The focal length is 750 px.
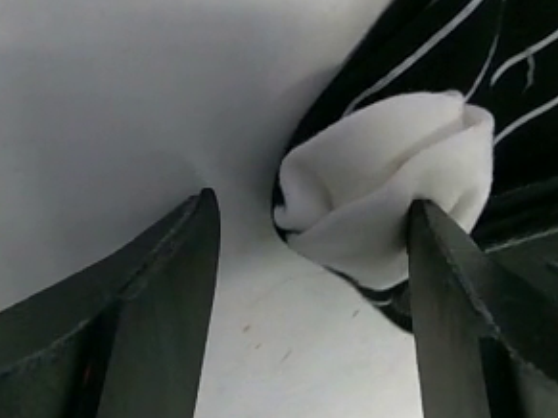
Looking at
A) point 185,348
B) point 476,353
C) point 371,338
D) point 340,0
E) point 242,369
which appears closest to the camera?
point 476,353

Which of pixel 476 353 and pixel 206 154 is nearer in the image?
pixel 476 353

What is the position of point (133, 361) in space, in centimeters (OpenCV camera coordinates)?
(-1.7, 1.8, 9.3)

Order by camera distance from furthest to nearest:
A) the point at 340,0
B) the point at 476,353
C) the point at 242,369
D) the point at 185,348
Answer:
the point at 242,369, the point at 340,0, the point at 185,348, the point at 476,353

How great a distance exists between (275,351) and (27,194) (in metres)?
0.079

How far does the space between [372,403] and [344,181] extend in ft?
0.338

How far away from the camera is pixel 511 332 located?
8.2 centimetres

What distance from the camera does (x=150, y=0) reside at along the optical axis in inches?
4.98

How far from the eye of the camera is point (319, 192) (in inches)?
5.77

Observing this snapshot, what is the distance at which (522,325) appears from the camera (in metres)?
0.085

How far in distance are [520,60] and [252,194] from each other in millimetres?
68

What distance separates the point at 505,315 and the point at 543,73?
9.9 cm

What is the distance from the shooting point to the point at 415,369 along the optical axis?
22.7 cm

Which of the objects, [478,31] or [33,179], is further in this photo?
[478,31]

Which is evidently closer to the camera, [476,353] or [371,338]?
[476,353]

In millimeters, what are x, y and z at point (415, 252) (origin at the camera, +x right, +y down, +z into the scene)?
(24, 7, 132)

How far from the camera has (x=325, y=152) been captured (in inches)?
5.63

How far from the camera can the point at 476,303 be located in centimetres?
9.2

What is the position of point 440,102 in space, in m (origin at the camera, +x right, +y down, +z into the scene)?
(0.031, -0.020, 0.140)

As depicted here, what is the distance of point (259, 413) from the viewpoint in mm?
198

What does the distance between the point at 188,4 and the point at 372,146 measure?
42 millimetres

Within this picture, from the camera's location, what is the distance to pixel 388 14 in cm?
15.3

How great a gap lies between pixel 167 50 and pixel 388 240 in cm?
5.7
